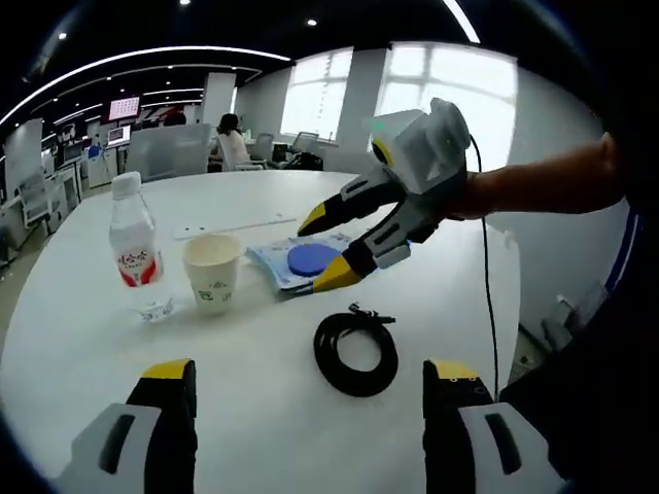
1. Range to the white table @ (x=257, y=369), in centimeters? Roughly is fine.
roughly 21cm
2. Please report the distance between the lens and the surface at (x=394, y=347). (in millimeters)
roughly 250mm
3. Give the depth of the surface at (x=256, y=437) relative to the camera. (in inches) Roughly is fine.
roughly 6in
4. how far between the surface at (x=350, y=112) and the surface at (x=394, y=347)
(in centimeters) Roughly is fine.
roughly 344cm
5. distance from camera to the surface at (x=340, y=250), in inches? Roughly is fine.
roughly 16in
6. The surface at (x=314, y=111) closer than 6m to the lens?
yes
